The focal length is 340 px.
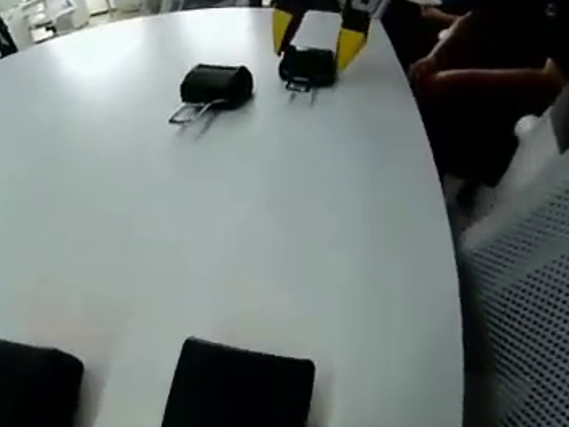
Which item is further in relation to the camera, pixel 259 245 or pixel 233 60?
pixel 233 60

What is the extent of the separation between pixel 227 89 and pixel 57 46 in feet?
1.500

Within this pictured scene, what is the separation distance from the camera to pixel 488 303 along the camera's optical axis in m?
0.163

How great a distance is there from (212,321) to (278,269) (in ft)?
0.139

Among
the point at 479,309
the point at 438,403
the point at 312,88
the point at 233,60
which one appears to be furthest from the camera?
the point at 233,60

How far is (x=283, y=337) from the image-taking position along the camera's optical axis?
146mm

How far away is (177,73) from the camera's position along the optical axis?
319mm

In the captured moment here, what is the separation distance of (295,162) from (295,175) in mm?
13

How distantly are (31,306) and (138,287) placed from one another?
6.8 cm

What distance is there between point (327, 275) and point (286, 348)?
0.142 feet

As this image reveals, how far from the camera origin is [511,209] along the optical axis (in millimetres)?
166

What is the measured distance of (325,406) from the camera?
126mm

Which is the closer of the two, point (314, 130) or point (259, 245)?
point (259, 245)

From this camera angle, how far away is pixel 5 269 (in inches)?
6.39

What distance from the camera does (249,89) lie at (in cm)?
28.0

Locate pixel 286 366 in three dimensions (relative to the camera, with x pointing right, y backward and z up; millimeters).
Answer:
(2, -107, -51)

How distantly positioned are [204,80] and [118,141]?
0.083 m

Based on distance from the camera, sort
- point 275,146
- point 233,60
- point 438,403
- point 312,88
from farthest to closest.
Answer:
point 233,60, point 312,88, point 275,146, point 438,403

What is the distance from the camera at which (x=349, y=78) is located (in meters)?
0.315

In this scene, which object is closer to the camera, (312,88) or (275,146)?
(275,146)

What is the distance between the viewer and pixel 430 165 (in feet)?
0.766

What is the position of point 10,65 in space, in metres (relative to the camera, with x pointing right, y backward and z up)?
(-0.480, -0.449, 0.319)

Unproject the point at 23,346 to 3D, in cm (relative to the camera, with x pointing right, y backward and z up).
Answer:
(-10.9, -10.5, -5.1)
